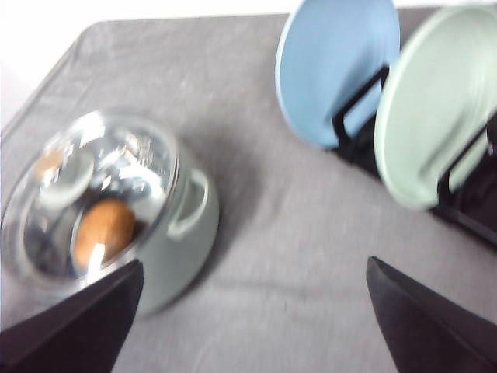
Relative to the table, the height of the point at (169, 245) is 0.10 m.
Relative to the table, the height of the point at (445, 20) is 0.19 m.
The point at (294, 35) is 0.18 m above the table.
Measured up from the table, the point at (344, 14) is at 0.15 m.
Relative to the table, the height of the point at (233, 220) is 0.00 m.
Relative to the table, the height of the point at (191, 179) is 0.12 m.
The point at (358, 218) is 0.00 m above the table.
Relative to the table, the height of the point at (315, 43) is 0.14 m.
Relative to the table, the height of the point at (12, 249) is 0.13 m.
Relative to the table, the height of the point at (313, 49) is 0.14 m.
